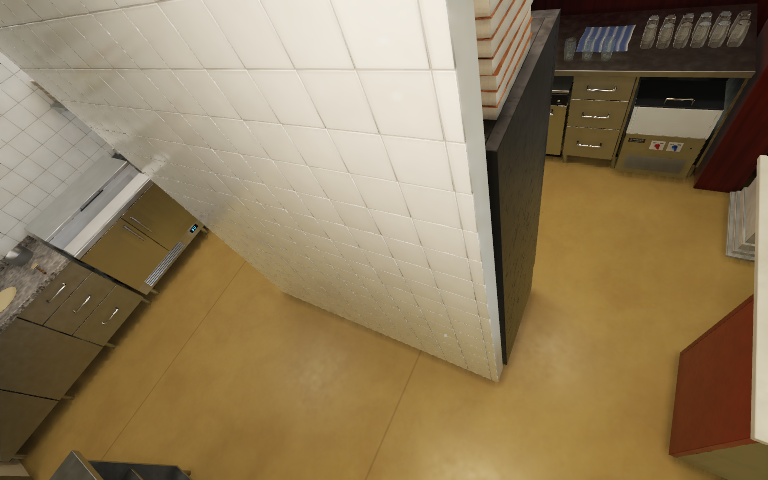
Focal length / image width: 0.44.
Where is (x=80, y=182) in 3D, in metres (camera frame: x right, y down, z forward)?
(-2.768, -0.524, 3.209)

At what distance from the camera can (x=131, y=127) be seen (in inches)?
56.88

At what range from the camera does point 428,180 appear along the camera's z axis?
83.0 centimetres

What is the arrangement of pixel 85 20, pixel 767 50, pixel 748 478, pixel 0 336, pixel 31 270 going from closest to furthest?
pixel 85 20 < pixel 748 478 < pixel 767 50 < pixel 0 336 < pixel 31 270

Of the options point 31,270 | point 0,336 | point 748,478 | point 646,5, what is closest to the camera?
point 748,478

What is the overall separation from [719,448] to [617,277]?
1159 mm

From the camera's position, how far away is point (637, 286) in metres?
2.319

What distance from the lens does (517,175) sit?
3.597ft

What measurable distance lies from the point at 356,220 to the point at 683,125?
2.455 m

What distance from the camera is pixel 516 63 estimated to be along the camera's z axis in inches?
36.05

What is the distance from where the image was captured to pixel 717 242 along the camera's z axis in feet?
7.634

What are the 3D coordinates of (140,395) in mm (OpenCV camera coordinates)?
(-2057, 1314, 2973)

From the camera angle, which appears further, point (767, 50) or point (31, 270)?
point (31, 270)

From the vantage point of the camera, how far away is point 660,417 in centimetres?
191.6

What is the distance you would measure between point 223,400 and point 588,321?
2.705m

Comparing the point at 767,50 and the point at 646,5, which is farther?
the point at 646,5

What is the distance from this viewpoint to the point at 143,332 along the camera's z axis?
336.2cm

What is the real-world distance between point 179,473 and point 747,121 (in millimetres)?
4189

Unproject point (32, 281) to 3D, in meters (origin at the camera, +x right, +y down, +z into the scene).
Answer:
(-2.777, 0.328, 2.780)

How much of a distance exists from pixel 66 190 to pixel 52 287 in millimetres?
952

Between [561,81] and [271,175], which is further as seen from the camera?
[561,81]

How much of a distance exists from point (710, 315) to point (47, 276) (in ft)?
15.240

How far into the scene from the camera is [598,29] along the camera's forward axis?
8.154 ft
